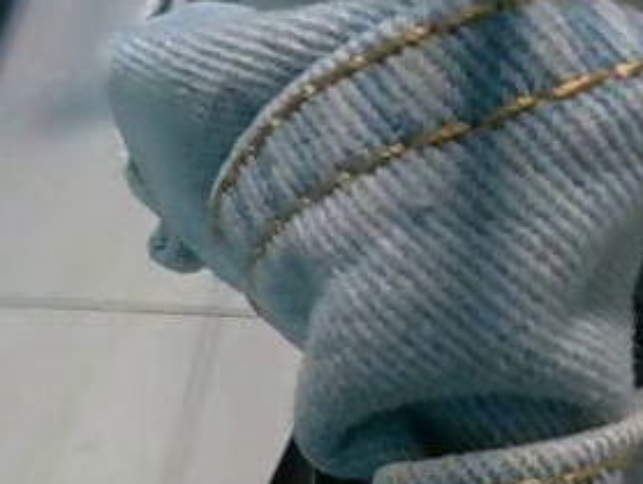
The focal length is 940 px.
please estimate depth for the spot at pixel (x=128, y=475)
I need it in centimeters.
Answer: about 90.6 centimeters
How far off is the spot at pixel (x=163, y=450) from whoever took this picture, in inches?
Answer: about 35.8 inches
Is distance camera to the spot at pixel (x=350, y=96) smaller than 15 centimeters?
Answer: yes
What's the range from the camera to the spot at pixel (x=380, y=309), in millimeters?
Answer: about 62 millimeters
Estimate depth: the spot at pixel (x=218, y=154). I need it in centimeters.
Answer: about 7.5 centimeters
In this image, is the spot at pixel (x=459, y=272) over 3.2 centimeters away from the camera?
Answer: yes
